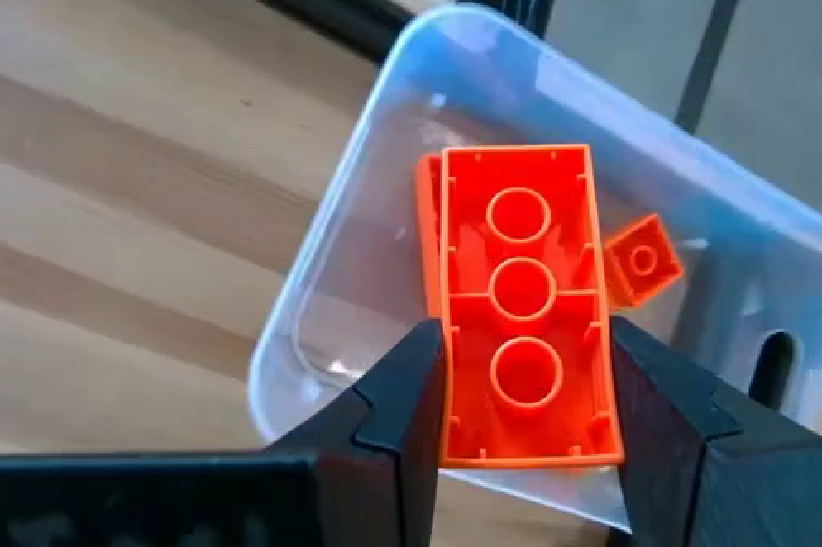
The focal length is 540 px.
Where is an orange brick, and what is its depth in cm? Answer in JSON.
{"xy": [518, 283], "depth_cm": 10.5}
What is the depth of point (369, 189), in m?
0.227
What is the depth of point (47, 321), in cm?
18.9
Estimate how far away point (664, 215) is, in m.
0.260
